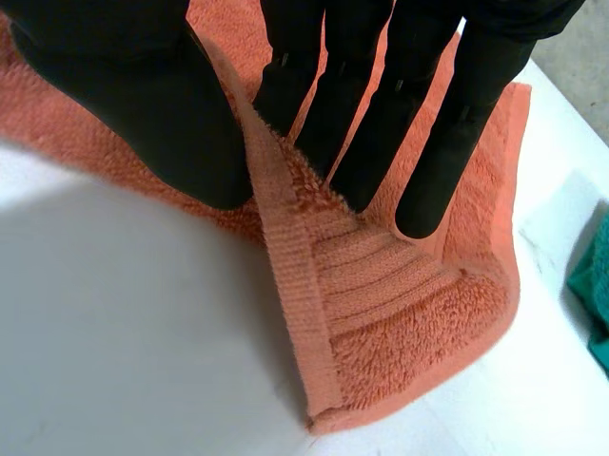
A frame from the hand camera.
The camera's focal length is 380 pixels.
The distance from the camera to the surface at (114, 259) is 0.108 m.
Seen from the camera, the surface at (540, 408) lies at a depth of 0.172 m.
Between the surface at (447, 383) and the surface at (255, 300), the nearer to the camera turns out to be the surface at (255, 300).
